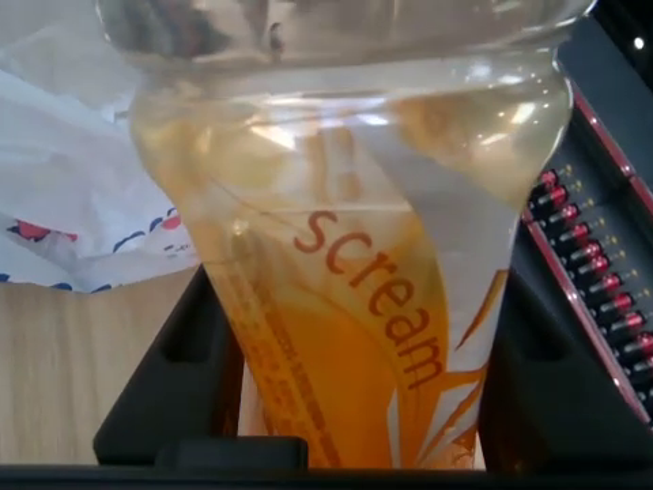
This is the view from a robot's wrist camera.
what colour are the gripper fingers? Black
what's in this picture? A clear plastic bottle with orange on it sits close to the camera between black gripper fingers, with crumpled white packaging on the left and a row of small dark items with pinkish-red parts on the right.
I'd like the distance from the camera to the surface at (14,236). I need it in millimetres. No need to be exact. 143 millimetres.
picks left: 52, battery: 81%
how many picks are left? 52 picks
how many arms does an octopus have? An octopus has eight arms.
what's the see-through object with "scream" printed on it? A plastic bottle
